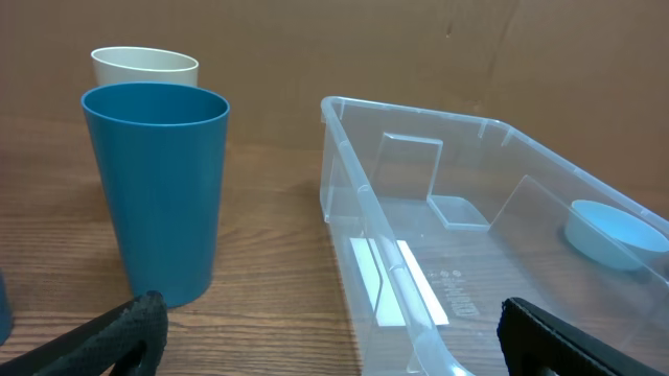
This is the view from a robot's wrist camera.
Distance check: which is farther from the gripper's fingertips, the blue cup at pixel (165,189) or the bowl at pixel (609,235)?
bowl
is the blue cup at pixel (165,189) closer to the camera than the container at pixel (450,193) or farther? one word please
closer
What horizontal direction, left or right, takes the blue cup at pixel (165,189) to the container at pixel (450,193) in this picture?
right
